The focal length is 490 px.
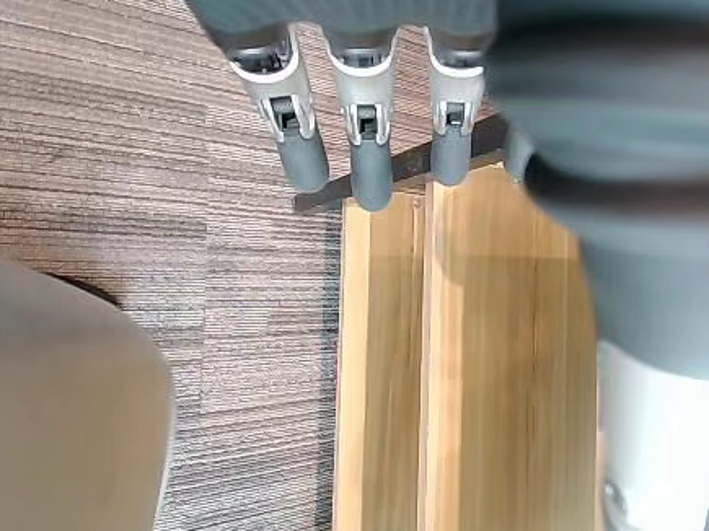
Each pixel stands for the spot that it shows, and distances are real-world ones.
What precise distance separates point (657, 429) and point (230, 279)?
0.575 m

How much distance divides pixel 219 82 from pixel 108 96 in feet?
0.385

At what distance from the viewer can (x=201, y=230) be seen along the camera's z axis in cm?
59.0

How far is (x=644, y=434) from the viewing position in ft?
0.224

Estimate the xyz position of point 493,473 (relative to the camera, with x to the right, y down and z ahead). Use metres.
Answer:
(0.110, 0.165, 0.381)

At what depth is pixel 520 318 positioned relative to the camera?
385 mm

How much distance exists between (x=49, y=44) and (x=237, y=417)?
1.475 ft

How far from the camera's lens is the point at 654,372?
6.4 cm

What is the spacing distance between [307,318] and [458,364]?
31.2 cm

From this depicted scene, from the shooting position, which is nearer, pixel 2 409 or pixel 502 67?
pixel 502 67

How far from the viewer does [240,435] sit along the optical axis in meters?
0.622

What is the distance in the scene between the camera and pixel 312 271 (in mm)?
655

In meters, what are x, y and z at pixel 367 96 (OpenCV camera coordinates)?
(0.004, -0.050, 0.144)

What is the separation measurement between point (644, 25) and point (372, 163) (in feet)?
0.415

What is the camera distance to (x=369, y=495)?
1.868 feet

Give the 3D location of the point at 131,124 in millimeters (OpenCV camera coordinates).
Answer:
(-239, -152, 556)

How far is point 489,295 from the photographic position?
0.380 m

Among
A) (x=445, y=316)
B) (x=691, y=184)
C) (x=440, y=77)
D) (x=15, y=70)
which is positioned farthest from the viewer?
(x=15, y=70)

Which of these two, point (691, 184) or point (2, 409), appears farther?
point (2, 409)

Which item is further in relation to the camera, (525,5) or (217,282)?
(217,282)

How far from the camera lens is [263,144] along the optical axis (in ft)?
2.033

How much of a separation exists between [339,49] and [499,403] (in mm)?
330

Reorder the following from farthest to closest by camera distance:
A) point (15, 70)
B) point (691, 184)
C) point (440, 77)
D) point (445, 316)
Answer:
point (15, 70), point (445, 316), point (440, 77), point (691, 184)
